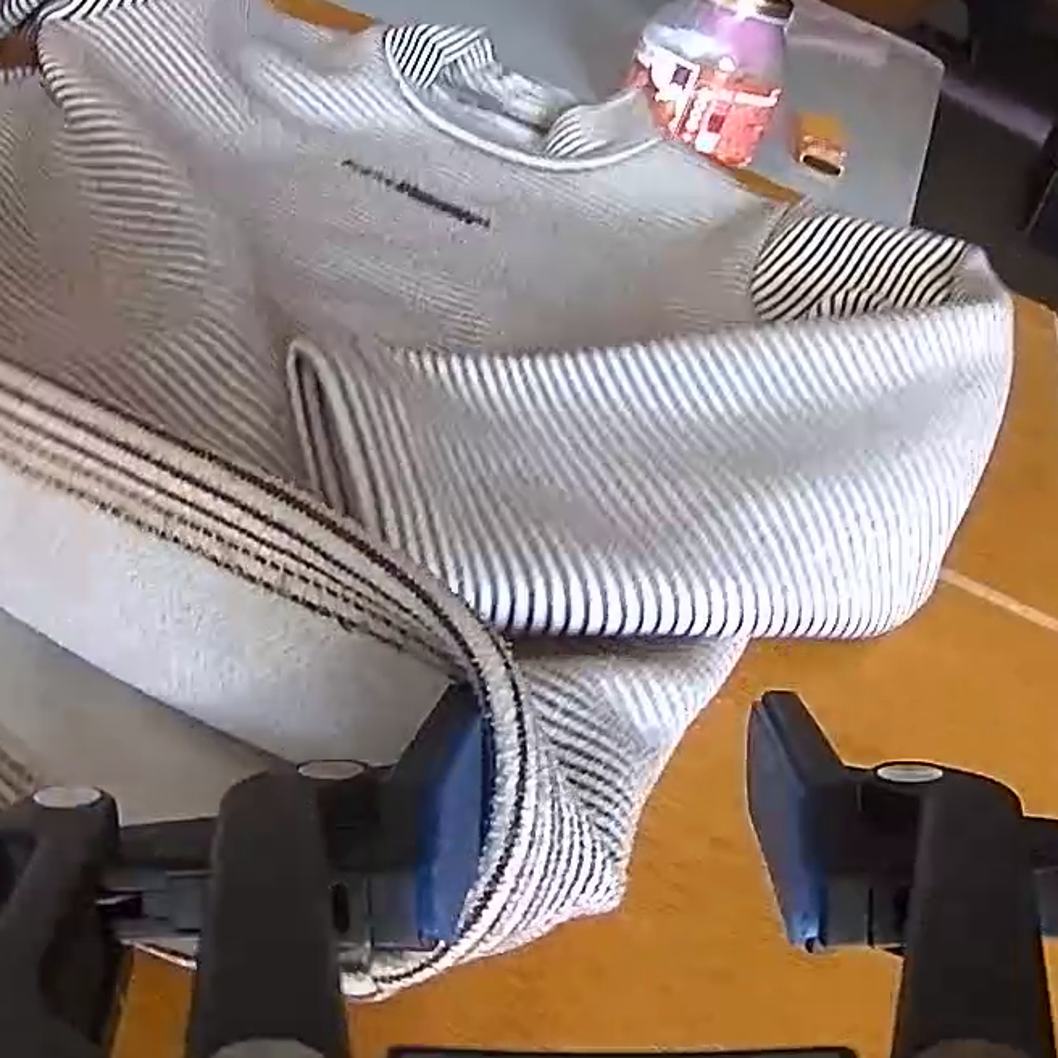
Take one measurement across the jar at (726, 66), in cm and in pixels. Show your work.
Actual size: about 11.8 cm
Endpoints: (648, 24), (781, 97)
Apparent size = sqrt((781 - 648)^2 + (97 - 24)^2) = 152 px
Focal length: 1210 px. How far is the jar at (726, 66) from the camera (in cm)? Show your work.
Depth = focal length * actual size / apparent size = 1210 * 11.8 / 152 = 93.9 cm
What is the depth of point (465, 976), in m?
0.190
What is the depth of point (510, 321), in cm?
35.4
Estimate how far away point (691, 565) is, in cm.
26.4
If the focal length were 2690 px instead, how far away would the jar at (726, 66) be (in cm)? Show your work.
Depth = focal length * actual size / apparent size = 2690 * 11.8 / 152 = 208.8 cm
